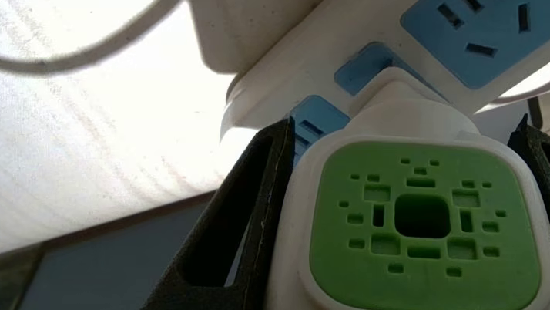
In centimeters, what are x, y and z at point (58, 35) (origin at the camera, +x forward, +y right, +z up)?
(18.5, -7.2, 4.1)

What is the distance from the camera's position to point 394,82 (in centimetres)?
12.6

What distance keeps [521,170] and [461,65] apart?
0.063 meters

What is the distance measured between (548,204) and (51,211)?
23.3 cm

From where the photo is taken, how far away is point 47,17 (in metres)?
0.180

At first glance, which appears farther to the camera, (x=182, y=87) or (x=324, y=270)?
(x=182, y=87)

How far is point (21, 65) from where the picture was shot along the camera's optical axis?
0.643 feet

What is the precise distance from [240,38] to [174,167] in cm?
7.9

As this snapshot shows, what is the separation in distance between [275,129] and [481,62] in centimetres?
6.6

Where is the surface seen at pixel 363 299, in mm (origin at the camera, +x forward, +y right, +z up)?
(70, 13, -20)

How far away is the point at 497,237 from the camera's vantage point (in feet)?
0.242

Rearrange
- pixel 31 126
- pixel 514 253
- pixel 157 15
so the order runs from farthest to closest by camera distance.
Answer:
pixel 31 126 → pixel 157 15 → pixel 514 253

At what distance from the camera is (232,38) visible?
17.8cm

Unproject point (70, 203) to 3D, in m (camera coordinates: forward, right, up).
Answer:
(0.253, -0.094, -0.023)

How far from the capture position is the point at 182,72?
0.629ft

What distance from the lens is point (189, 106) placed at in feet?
0.672

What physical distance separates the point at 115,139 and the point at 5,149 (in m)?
0.046

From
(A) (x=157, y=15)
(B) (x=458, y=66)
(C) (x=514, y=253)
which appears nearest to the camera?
(C) (x=514, y=253)

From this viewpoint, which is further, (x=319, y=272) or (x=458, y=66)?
(x=458, y=66)

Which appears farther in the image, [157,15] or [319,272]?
[157,15]

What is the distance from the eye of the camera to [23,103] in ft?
0.691

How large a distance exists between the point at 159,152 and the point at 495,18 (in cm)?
15.0

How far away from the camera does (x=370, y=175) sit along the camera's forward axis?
8.5 cm
